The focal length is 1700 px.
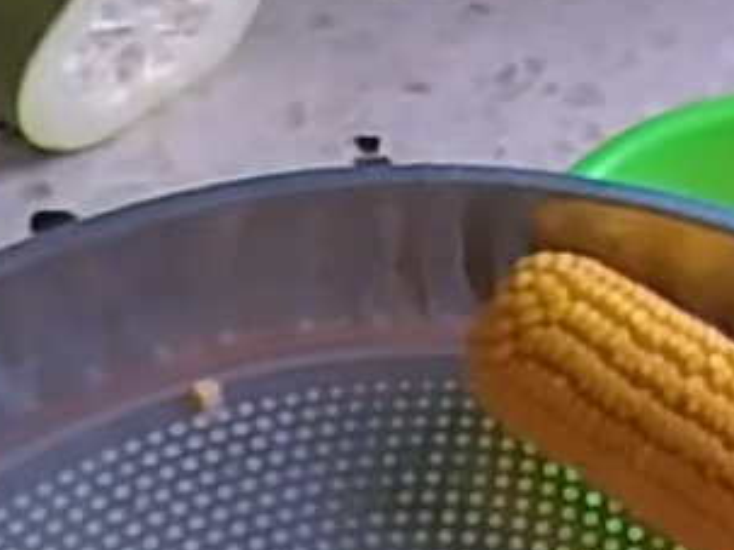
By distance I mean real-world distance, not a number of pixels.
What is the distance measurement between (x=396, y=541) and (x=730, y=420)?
0.12 metres

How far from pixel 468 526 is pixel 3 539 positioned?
0.14 metres

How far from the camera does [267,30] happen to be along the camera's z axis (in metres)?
1.18

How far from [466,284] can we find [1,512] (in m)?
0.16

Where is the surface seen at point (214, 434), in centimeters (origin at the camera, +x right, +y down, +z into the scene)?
(-4.8, 5.1, 56.4)

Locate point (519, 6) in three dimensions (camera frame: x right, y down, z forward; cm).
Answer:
(10.6, -18.8, 118.3)

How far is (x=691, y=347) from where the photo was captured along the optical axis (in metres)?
0.50

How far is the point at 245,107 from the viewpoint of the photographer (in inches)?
44.84

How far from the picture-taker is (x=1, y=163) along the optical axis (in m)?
1.11

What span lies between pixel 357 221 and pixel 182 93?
23.46 inches

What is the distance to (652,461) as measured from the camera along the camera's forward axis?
49.5 cm

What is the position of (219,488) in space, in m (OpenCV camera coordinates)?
(-0.046, 0.067, 0.552)

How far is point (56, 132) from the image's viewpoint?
3.529ft

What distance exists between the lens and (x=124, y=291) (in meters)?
0.56

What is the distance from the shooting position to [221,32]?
44.13 inches

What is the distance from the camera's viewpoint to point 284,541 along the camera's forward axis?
0.54 metres
